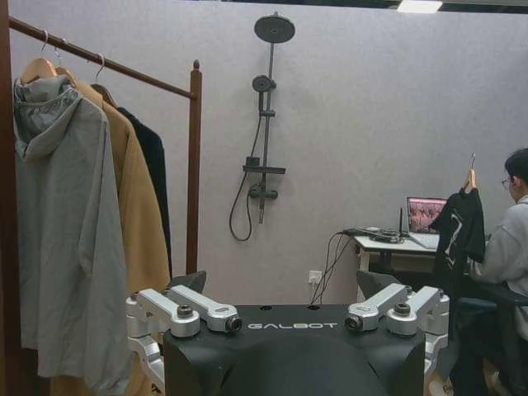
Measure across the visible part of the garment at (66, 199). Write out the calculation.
True size ≈ 68.4 cm
Edges: (59, 76), (78, 376)
Size in pixels = √((78 - 59)² + (376 - 76)²) = 301 px
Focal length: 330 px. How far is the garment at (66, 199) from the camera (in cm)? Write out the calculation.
Depth = focal length · true size / size in pixels = 330 · 68.4 / 301 = 75.0 cm
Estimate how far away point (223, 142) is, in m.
2.198
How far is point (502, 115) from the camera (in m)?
2.104
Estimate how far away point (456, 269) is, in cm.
130.0
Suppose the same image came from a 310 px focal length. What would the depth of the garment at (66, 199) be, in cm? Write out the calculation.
Depth = focal length · true size / size in pixels = 310 · 68.4 / 301 = 70.4 cm
